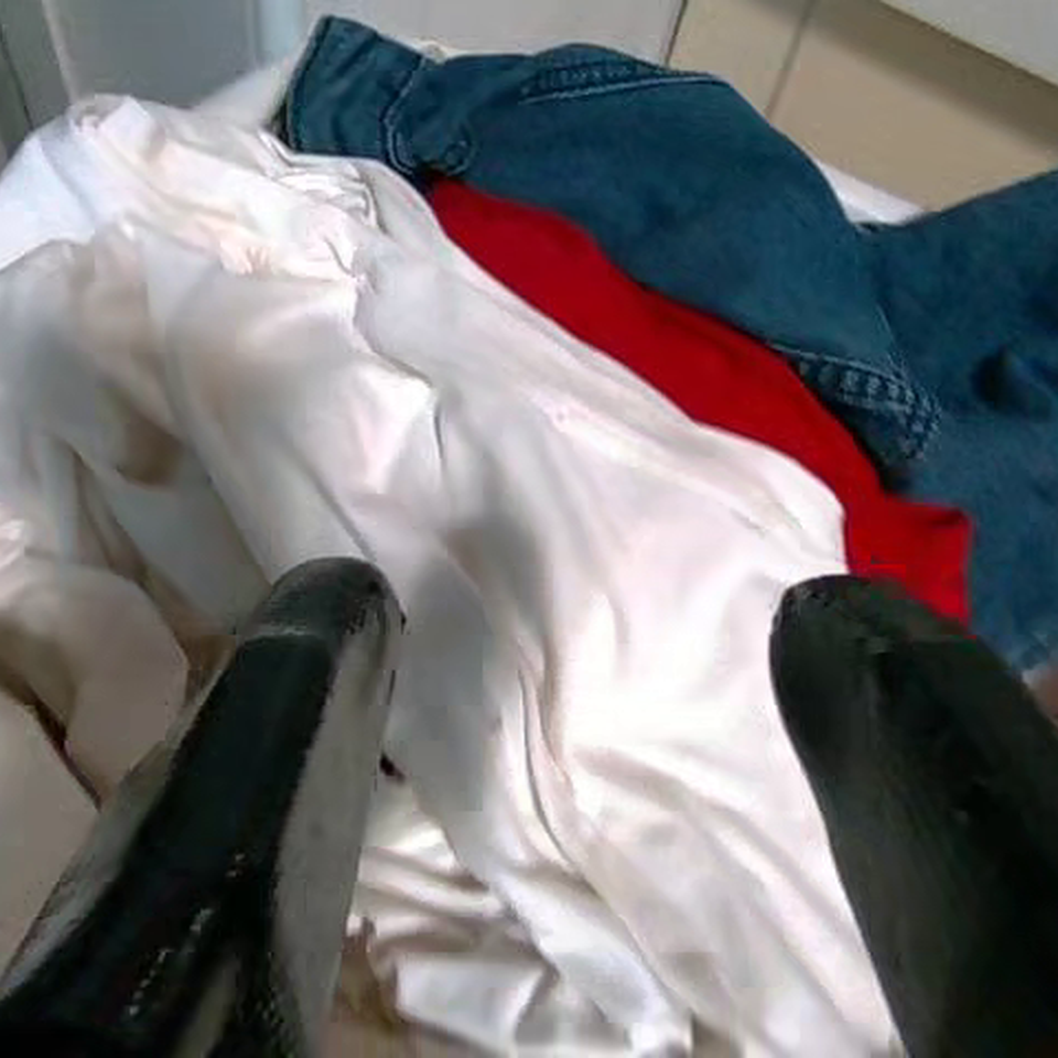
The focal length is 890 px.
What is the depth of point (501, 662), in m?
0.188
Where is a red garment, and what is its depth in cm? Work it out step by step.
Location: (730, 384)
Opposite edges: (488, 193), (966, 587)
Apparent size = √((966 - 488)² + (587 - 193)²) = 619 px
Physical size ≈ 18.9 cm
Distance = focal length × physical size / apparent size = 890 × 18.9 / 619 = 27.2 cm
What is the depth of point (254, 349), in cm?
21.0
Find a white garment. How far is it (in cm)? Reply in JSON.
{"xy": [188, 292], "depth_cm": 20.7}
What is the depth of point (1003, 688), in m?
0.071
